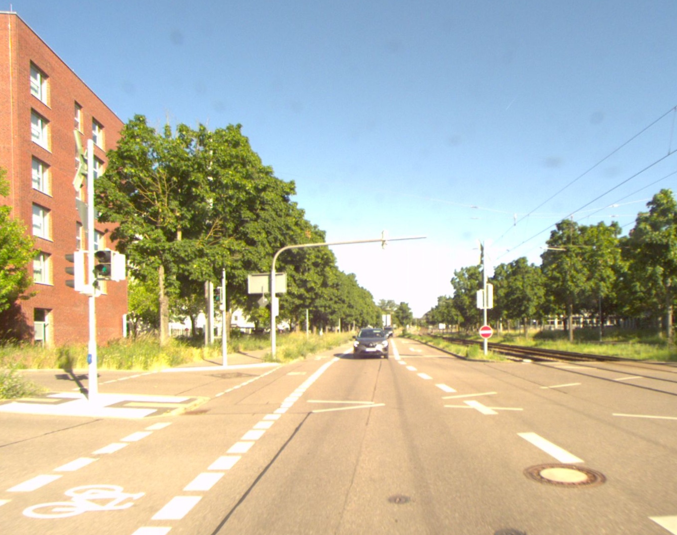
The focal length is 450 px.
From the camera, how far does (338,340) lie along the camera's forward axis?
115ft

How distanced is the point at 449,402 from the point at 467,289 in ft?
200

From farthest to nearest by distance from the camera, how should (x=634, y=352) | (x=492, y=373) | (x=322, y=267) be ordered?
(x=322, y=267) → (x=634, y=352) → (x=492, y=373)

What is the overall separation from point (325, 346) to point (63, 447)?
80.5ft

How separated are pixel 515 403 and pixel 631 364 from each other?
12.0m

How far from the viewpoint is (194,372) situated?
16503mm

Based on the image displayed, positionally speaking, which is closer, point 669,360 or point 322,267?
point 669,360

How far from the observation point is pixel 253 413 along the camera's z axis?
29.7ft

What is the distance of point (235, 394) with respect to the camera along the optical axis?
11389 millimetres

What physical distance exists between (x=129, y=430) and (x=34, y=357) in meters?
10.0

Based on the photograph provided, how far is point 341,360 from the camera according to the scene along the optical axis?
2260cm

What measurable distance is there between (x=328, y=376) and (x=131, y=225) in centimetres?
1190

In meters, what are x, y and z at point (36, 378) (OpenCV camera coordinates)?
(-9.11, 3.45, 14.08)

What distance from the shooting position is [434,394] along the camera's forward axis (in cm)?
1076

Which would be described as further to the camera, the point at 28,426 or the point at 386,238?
the point at 386,238

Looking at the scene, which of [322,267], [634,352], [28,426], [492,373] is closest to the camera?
[28,426]

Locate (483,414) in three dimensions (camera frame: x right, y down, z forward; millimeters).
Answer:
(2786, 2800, 8131)

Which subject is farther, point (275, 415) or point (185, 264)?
point (185, 264)

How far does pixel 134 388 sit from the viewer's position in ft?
40.9

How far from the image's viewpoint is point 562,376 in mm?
13975

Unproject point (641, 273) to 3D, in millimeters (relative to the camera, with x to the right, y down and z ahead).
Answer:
(15442, 322, 22111)

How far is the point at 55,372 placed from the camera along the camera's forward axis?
48.9ft

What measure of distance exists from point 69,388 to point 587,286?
99.3ft
